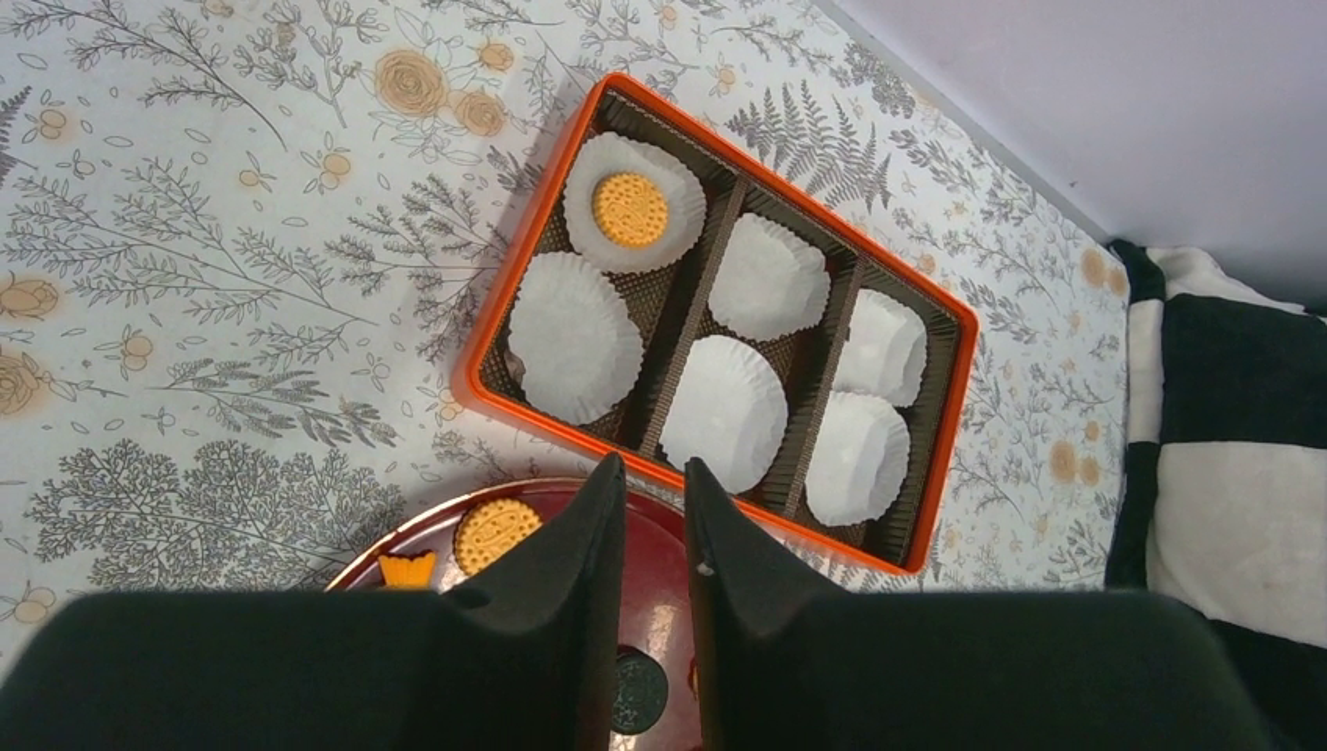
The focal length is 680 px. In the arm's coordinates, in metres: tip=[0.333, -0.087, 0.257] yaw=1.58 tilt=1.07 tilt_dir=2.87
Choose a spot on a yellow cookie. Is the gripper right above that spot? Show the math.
Yellow cookie: at (628, 202)
Going straight down, the gripper lands at: (456, 466)
Gap right in the picture ≈ 0.093 m
Gap up in the picture ≈ 0.163 m
Picture right, in the arm's axes = (cos(yaw), sin(yaw)) = (cos(1.58), sin(1.58)) = (-0.009, 1.000)
Picture up, in the arm's axes = (-sin(yaw), cos(yaw)) = (-1.000, -0.009)
Move = gap right * picture right + gap up * picture up = 0.093 * (-0.009, 1.000) + 0.163 * (-1.000, -0.009) = (-0.164, 0.092) m
Goal = tip + move = (0.333, -0.087) + (-0.164, 0.092) = (0.169, 0.005) m
Distance to move = sqrt((-0.164)^2 + 0.092^2) = 0.188 m
Lined up (within 0.02 m)? 0.188 >= 0.02, so no
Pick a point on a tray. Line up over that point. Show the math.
Tray: at (886, 543)
Going straight down, the gripper lands at: (456, 466)
Gap right in the picture ≈ 0.287 m
Gap up in the picture ≈ -0.053 m
Picture right, in the arm's axes = (cos(yaw), sin(yaw)) = (cos(1.58), sin(1.58)) = (-0.009, 1.000)
Picture up, in the arm's axes = (-sin(yaw), cos(yaw)) = (-1.000, -0.009)
Move = gap right * picture right + gap up * picture up = 0.287 * (-0.009, 1.000) + (-0.053) * (-1.000, -0.009) = (0.050, 0.287) m
Goal = tip + move = (0.333, -0.087) + (0.050, 0.287) = (0.383, 0.200) m
Distance to move = sqrt(0.050^2 + 0.287^2) = 0.291 m
Lined up to begin with (within 0.02 m)? 0.291 >= 0.02, so no
